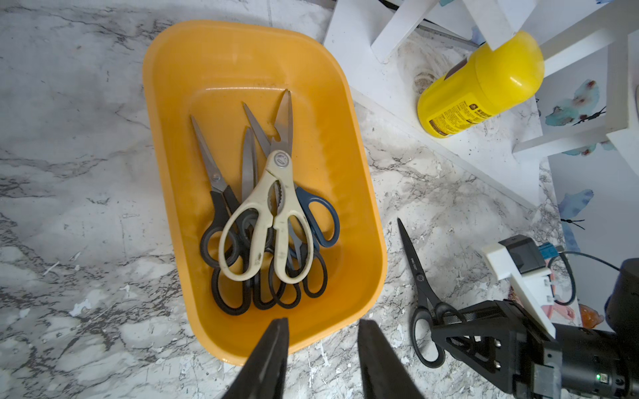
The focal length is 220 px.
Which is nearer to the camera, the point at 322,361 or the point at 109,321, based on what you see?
the point at 109,321

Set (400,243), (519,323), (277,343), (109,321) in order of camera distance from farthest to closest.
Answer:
1. (400,243)
2. (519,323)
3. (109,321)
4. (277,343)

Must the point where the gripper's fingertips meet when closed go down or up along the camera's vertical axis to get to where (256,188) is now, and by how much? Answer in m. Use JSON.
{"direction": "up", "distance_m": 0.064}

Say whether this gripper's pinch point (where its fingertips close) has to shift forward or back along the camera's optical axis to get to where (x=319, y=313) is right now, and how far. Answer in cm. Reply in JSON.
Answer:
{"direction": "forward", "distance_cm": 10.5}

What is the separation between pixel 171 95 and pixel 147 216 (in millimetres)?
100

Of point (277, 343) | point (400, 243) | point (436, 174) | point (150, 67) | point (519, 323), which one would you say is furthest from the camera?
point (436, 174)

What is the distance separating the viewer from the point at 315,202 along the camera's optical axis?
0.261 meters

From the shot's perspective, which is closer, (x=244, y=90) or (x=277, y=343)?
(x=277, y=343)

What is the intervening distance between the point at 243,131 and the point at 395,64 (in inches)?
9.33

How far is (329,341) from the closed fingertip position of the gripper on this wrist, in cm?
17.8

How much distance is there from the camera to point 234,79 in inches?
9.11

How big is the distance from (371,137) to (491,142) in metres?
0.244

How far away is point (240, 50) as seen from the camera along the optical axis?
0.201 meters

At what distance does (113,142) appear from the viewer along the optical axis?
19.3 centimetres

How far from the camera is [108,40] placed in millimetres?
201

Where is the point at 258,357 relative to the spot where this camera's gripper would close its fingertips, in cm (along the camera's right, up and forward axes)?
(-2.1, 0.4, -2.4)

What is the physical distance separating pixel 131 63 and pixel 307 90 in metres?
0.167

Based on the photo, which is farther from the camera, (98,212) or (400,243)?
(400,243)

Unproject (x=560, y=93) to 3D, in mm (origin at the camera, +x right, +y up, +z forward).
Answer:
(523, 228, 492)

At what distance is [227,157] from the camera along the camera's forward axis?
0.227 meters

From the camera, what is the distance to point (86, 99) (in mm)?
190

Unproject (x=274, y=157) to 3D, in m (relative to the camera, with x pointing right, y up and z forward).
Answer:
(-0.049, 0.043, 0.226)

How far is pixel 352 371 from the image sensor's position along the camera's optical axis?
0.829ft

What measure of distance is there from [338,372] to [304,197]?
0.606ft

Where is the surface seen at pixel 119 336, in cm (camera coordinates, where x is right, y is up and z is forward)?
(-16.2, -10.0, 17.9)

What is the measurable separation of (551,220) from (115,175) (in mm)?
714

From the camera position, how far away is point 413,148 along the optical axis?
337mm
